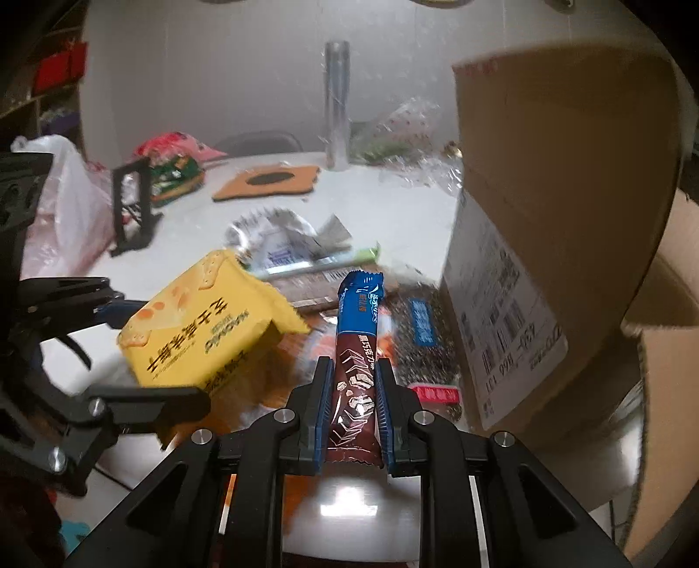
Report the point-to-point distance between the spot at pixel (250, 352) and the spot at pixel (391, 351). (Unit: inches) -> 3.4
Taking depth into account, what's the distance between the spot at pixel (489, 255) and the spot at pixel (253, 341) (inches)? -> 4.7
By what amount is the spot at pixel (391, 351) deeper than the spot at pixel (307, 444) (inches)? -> 3.6
